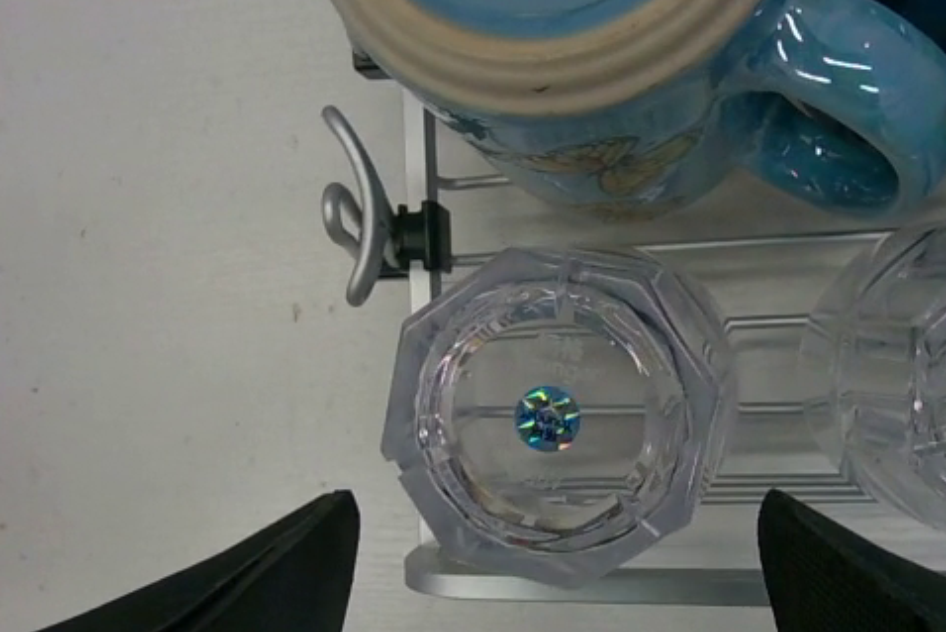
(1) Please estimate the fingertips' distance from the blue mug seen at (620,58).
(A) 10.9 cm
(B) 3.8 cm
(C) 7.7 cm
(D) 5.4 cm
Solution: C
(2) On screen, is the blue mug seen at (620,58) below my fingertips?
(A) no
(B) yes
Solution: A
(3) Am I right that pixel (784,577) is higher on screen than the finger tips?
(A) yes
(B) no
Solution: B
